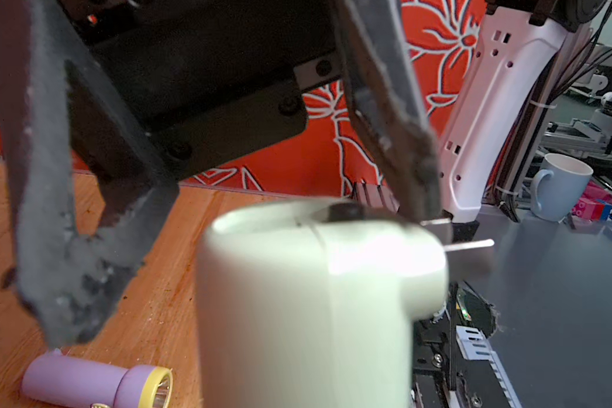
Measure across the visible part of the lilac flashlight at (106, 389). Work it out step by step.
True span ≈ 12.5 cm
Endpoints: (24, 376), (168, 400)
Apparent span = sqrt((168 - 24)^2 + (400 - 376)^2) = 146 px
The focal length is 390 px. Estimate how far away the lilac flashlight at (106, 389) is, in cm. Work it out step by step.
Distance = focal length * true span / apparent span = 390 * 12.5 / 146 = 33.4 cm
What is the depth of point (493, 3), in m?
0.36
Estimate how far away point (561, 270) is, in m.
0.63
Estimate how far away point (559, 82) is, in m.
0.65
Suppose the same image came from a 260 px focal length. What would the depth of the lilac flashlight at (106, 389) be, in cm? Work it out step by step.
Distance = focal length * true span / apparent span = 260 * 12.5 / 146 = 22.3 cm
